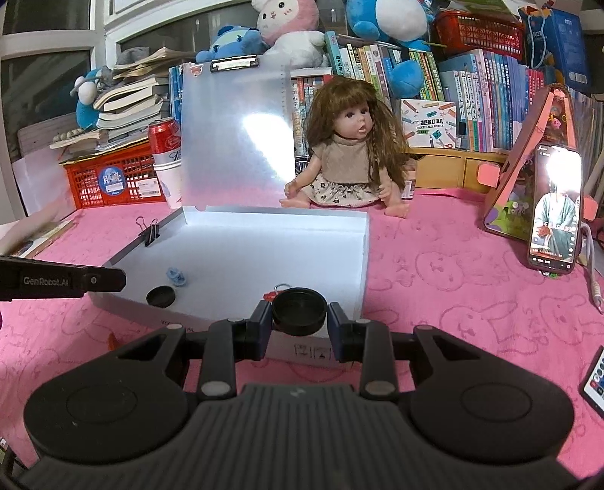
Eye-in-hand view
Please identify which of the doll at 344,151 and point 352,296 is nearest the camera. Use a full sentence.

Of the two, the doll at 344,151 and point 352,296, the one nearest the camera is point 352,296.

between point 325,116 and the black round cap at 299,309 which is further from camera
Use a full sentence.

Out of point 325,116 and the black round cap at 299,309, the one further from the camera is point 325,116.

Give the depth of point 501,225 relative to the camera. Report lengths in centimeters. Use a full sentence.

From the viewpoint of this photo, point 501,225 is 35.1 centimeters away.

